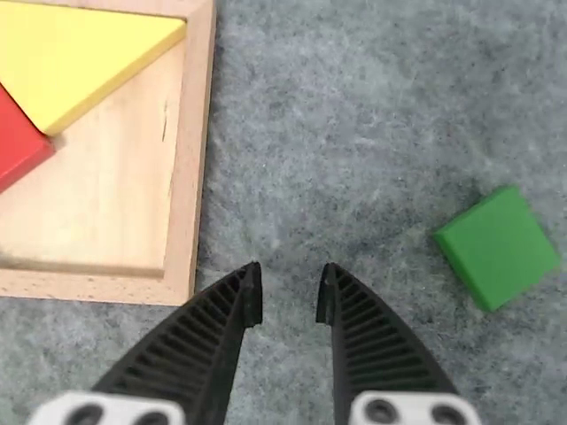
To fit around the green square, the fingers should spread 3.8 centimetres.
